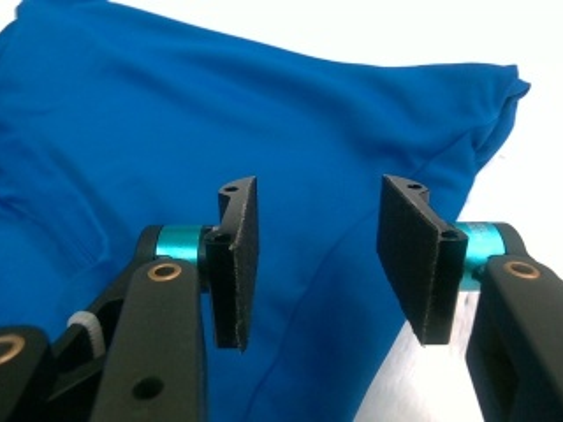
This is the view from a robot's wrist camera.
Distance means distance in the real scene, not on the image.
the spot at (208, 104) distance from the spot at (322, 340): 14.7 cm
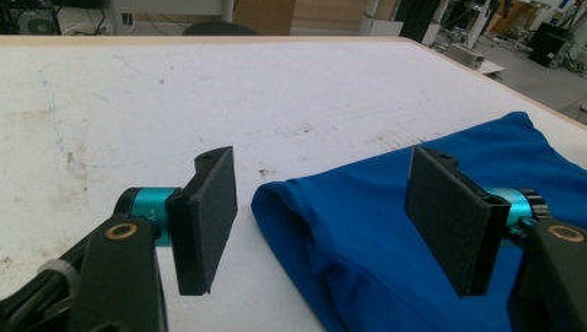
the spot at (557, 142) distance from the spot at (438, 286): 34.5 cm
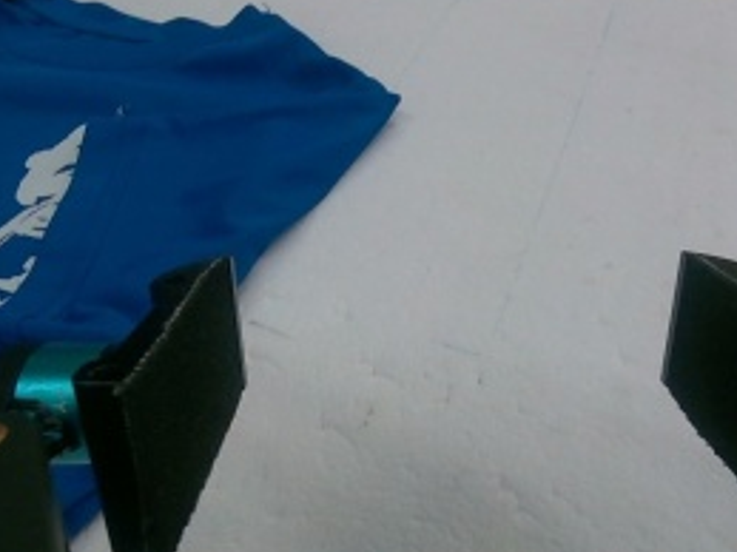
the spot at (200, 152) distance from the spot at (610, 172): 14.5 cm
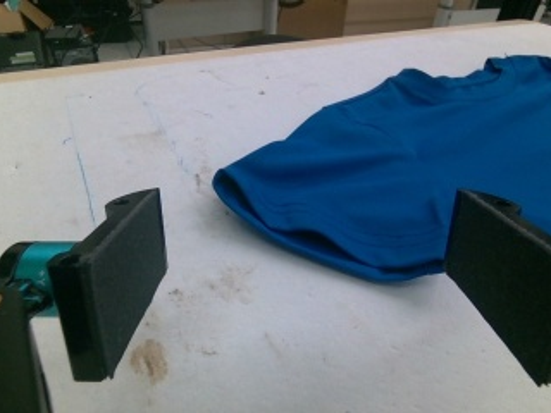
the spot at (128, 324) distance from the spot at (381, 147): 19.4 cm
